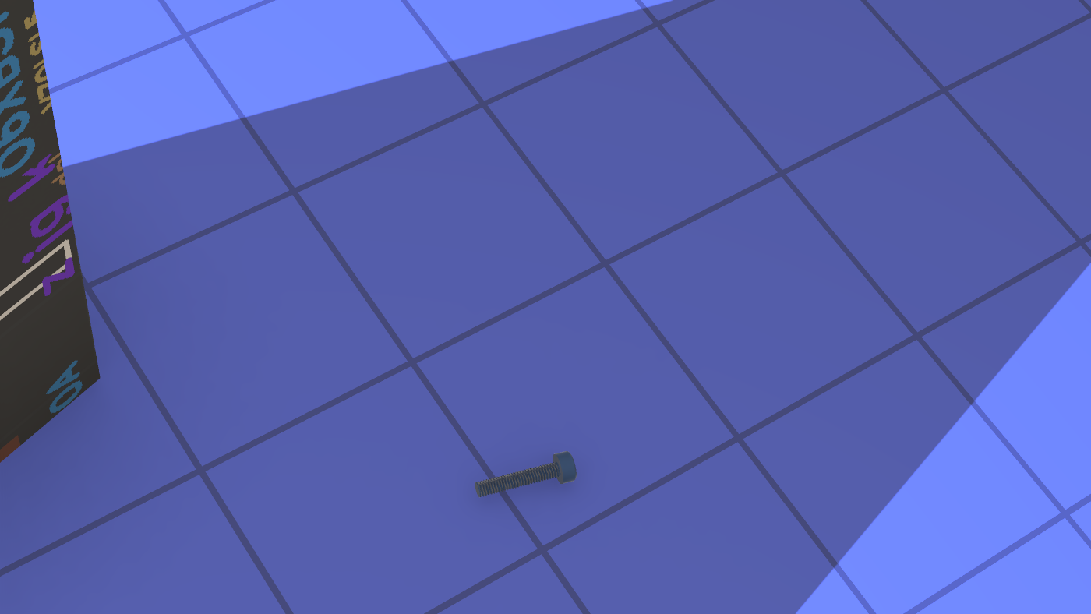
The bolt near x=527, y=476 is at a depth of 34.7 centimetres.
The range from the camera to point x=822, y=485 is 35.8 centimetres.
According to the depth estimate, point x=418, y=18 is 40.5 centimetres from the camera.
